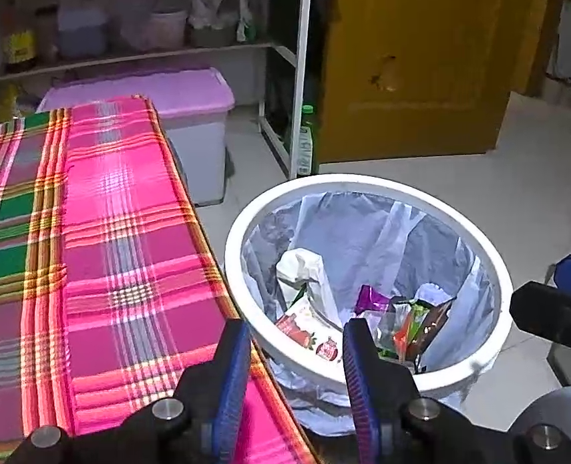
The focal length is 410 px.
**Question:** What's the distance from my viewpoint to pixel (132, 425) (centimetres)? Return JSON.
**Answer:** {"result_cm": 7.2}

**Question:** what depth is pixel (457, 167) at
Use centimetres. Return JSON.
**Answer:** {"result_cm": 145.7}

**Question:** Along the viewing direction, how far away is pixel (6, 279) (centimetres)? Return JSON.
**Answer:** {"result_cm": 24.3}

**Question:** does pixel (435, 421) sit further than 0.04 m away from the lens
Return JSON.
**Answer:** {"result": true}

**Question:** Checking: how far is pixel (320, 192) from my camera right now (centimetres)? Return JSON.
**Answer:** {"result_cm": 41.1}

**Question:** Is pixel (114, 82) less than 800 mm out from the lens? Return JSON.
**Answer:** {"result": false}

